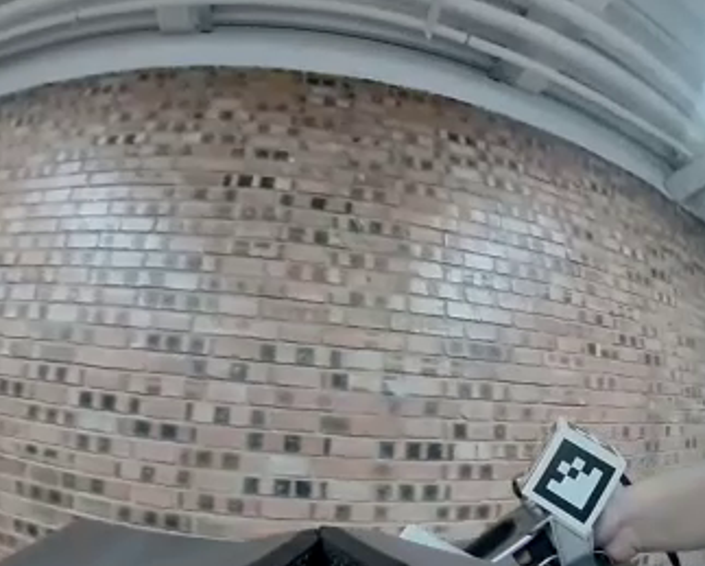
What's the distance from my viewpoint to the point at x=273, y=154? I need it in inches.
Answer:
43.8 inches, roughly.
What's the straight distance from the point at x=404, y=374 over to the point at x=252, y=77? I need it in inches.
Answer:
I get 50.2 inches.
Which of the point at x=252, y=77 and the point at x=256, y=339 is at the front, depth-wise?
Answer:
The point at x=256, y=339, it seems.
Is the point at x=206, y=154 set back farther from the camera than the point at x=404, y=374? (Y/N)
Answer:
Y.
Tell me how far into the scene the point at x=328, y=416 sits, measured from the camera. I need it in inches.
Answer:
I'd estimate 32.7 inches.
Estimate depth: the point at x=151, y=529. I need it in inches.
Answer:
Roughly 24.6 inches.
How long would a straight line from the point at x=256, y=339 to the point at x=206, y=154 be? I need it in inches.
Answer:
It comes to 26.9 inches.
